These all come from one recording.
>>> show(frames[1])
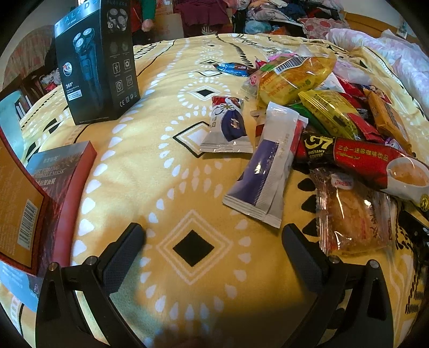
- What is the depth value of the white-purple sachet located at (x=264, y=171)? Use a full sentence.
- From where the picture was taken, the white-purple sachet located at (x=264, y=171) is about 11.1cm away.
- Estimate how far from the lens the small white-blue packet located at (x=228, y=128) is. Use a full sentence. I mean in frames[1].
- The photo places the small white-blue packet located at (x=228, y=128) at a depth of 13.5cm.
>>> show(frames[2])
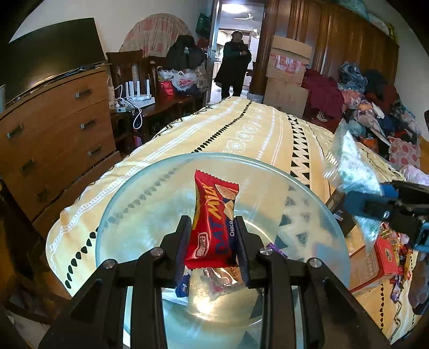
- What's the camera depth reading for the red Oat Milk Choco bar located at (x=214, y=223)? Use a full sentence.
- Measured from the camera, the red Oat Milk Choco bar located at (x=214, y=223) is 11.0cm away.
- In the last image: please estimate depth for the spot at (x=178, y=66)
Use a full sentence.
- From where the picture was taken, the spot at (x=178, y=66) is about 151.5cm away.
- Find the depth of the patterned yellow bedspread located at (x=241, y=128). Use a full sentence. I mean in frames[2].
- The photo places the patterned yellow bedspread located at (x=241, y=128) at a depth of 72.2cm.
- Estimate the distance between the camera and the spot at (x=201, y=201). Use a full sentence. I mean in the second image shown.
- The spot at (x=201, y=201) appears at a camera distance of 12.4cm.
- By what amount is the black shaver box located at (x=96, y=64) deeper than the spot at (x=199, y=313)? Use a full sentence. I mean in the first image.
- The depth of the black shaver box located at (x=96, y=64) exceeds that of the spot at (x=199, y=313) by 5.9cm.
